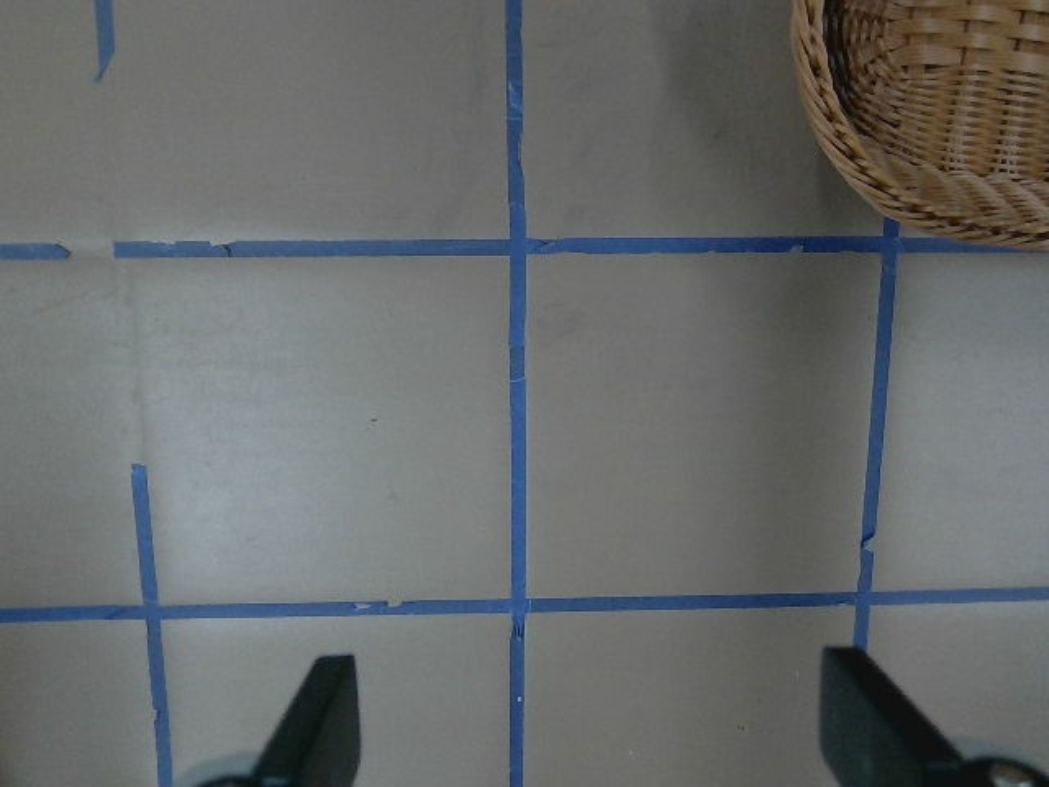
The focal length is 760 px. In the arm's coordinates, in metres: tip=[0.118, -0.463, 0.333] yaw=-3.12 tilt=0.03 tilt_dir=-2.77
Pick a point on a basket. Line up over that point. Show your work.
Basket: pixel (923, 90)
Spot straight below the gripper: (532, 430)
Gap right in the picture: about 0.237 m
Gap up in the picture: about 0.202 m
Picture right, in the arm's axes = (cos(yaw), sin(yaw)) = (cos(-3.12), sin(-3.12)) = (-1.000, -0.022)
Picture up, in the arm's axes = (-sin(yaw), cos(yaw)) = (0.022, -1.000)
Move = gap right * picture right + gap up * picture up = 0.237 * (-1.000, -0.022) + 0.202 * (0.022, -1.000) = (-0.233, -0.207) m
New position = tip + move = (0.118, -0.463) + (-0.233, -0.207) = (-0.115, -0.670) m
Distance to move = sqrt((-0.233)^2 + (-0.207)^2) = 0.312 m
Lined up before the move (within 0.02 m)? 0.312 >= 0.02, so no
